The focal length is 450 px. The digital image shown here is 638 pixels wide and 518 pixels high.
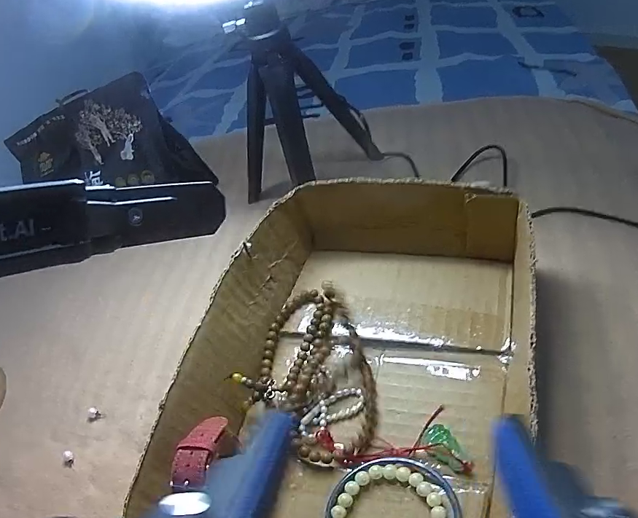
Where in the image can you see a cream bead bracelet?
(396, 513)

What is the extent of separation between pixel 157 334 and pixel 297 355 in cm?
13.5

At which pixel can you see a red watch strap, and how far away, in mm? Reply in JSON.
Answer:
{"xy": [197, 452], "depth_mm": 194}

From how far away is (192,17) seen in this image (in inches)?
38.87

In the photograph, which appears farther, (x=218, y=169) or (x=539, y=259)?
(x=218, y=169)

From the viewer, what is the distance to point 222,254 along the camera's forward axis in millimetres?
392

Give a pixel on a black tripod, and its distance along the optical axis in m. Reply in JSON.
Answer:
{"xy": [289, 121], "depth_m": 0.322}

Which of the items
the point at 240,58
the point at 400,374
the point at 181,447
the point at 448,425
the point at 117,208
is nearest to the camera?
the point at 117,208

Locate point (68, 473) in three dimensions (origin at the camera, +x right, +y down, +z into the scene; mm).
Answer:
(-200, 156, 278)

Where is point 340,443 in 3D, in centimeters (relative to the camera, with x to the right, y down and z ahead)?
(1.0, 10.4, 23.8)

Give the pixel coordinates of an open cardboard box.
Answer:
(523, 306)

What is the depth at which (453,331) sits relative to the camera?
26.6cm

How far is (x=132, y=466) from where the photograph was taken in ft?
0.88

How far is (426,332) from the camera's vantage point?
0.27 m

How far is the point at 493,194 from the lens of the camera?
26.3 cm

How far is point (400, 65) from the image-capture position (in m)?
0.61

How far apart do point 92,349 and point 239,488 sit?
335mm

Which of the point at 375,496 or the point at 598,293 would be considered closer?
the point at 375,496

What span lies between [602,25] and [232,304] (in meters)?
1.64

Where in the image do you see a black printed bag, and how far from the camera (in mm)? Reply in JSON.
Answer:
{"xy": [99, 138], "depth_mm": 410}

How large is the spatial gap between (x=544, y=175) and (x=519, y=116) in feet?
0.35

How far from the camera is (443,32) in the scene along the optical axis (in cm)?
68.0

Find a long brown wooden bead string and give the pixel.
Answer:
(310, 335)
